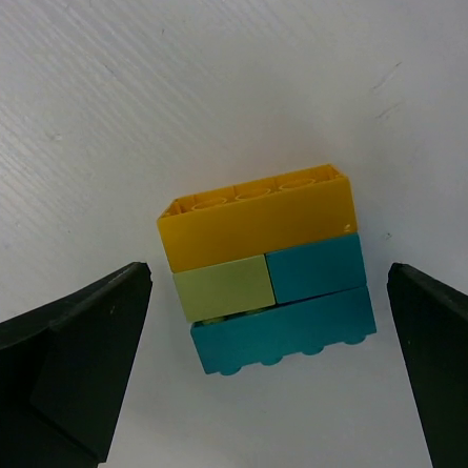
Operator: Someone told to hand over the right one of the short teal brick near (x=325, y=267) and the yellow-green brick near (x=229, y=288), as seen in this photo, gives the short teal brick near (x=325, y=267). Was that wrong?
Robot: No
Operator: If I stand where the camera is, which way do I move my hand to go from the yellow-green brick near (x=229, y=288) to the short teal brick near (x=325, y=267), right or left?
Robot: Right
